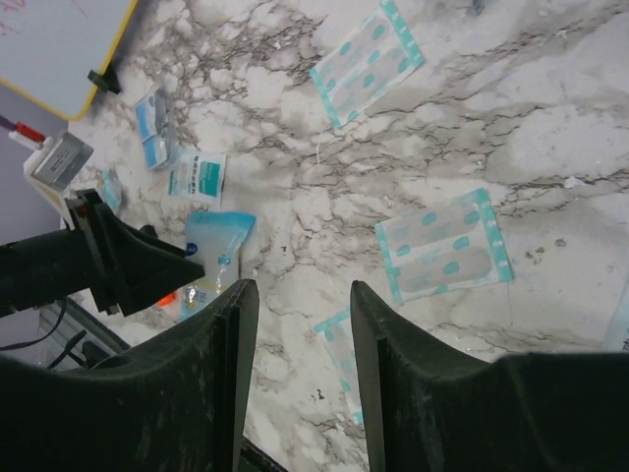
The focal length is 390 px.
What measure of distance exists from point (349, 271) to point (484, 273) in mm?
108

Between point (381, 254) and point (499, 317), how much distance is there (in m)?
0.10

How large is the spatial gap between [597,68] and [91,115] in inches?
25.28

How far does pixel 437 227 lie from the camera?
0.28 meters

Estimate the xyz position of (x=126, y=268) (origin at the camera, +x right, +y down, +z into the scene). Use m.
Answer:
(-0.169, 0.027, 0.338)

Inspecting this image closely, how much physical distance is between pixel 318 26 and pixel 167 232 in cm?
29.8

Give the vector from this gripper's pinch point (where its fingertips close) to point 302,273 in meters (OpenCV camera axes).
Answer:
(-0.008, 0.013, 0.209)

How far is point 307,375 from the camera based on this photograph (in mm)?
357

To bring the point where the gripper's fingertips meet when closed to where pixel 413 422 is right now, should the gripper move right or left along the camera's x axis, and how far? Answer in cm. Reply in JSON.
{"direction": "right", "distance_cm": 1.9}

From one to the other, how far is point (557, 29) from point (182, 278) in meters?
0.36

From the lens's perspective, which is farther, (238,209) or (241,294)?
(238,209)

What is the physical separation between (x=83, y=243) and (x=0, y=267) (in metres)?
0.06

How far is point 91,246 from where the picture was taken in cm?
31.3

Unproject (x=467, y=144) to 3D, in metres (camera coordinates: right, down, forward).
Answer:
(0.105, -0.066, 0.268)

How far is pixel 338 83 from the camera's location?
32.9 cm

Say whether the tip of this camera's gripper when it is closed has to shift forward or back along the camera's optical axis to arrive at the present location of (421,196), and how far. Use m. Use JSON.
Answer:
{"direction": "forward", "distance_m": 0.140}

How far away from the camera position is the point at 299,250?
35.9 cm

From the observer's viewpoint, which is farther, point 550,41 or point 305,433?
point 305,433

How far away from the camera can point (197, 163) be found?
43.8 centimetres

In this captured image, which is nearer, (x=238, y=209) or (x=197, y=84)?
(x=238, y=209)

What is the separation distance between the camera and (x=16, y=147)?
63.2 centimetres

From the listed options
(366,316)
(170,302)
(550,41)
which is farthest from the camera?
(170,302)

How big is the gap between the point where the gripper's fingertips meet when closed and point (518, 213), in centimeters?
17.4

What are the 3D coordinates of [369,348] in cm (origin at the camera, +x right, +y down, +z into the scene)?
(1.3, 2.7, 9.5)

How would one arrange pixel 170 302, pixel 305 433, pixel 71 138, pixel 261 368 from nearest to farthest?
pixel 71 138 < pixel 305 433 < pixel 261 368 < pixel 170 302

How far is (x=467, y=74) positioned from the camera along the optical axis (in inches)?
10.52

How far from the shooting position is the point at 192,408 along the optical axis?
0.243ft
